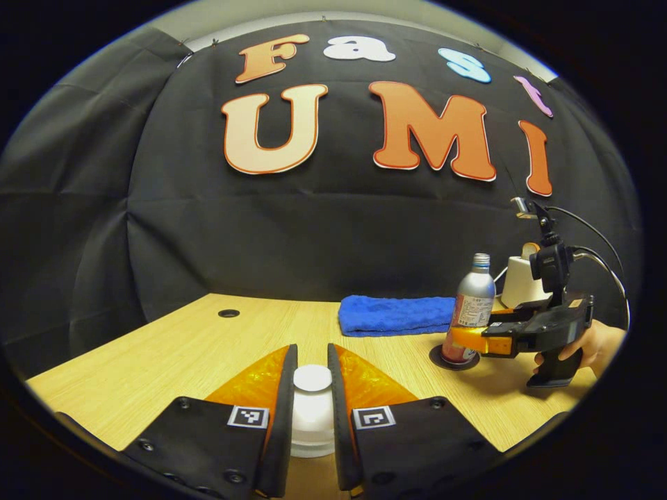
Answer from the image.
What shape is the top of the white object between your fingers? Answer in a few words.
Round and flat
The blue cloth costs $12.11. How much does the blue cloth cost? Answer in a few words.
$12.11
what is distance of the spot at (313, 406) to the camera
7.7 centimeters
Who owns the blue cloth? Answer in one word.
Unknown
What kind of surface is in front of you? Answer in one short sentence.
It is a light wooden table.
